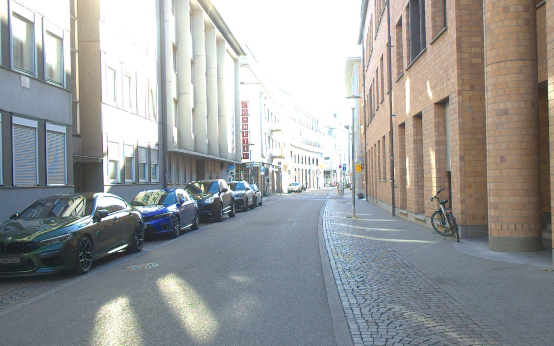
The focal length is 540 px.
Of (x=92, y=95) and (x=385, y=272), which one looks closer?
(x=385, y=272)

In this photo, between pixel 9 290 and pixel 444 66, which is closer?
pixel 9 290

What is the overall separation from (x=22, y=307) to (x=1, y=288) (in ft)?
6.71

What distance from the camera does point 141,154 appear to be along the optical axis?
2260cm

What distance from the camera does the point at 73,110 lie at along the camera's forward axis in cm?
1650

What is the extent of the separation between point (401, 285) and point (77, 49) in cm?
1510

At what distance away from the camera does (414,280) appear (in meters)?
8.06

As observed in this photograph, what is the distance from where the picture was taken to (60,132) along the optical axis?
15.7m

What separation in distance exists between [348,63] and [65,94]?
4557cm

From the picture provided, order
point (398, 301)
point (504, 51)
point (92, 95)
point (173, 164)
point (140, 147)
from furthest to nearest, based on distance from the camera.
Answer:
1. point (173, 164)
2. point (140, 147)
3. point (92, 95)
4. point (504, 51)
5. point (398, 301)

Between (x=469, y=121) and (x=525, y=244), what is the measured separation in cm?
373

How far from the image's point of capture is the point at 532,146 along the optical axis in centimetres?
1025

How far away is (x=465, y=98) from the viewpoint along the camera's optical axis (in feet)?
42.7

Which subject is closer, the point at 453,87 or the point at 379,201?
the point at 453,87

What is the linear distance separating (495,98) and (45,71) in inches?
454

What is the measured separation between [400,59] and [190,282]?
616 inches

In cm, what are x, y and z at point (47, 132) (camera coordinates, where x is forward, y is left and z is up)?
(1490, 620, 106)

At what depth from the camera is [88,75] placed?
1885 cm

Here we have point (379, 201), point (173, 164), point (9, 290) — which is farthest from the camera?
point (379, 201)

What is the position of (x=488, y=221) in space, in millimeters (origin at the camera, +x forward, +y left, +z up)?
(12979, -5161, -1124)

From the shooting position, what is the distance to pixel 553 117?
8382mm

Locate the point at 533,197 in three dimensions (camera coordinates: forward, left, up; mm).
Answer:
(10205, -4928, -448)

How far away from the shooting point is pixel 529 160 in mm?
10212
